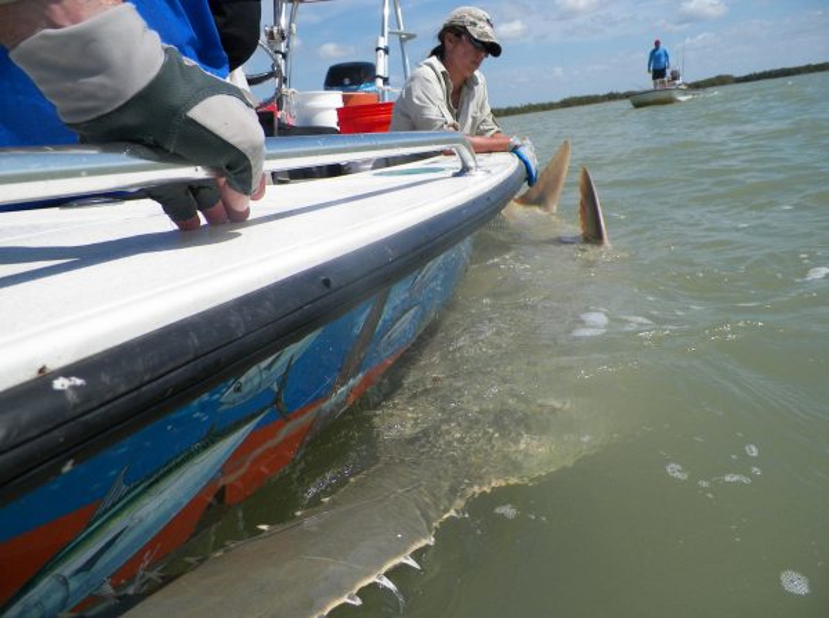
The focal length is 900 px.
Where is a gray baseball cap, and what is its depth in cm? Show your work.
Pixel: (475, 26)
Endpoints: (455, 10), (500, 49)
Size in the image = sqrt((500 - 455)^2 + (49 - 10)^2) = 60 px
True size: about 28.3 cm
Depth = focal length * true size / size in the image = 900 * 28.3 / 60 = 424.5 cm
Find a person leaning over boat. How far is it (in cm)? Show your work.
Pixel: (459, 89)
Endpoints: (444, 21), (529, 183)
Size in the image = sqrt((529 - 444)^2 + (183 - 21)^2) = 183 px
True size: about 88.0 cm
Depth = focal length * true size / size in the image = 900 * 88.0 / 183 = 432.8 cm
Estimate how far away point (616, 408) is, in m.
2.895
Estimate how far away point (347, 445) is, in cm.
276.2
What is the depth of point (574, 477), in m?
2.654
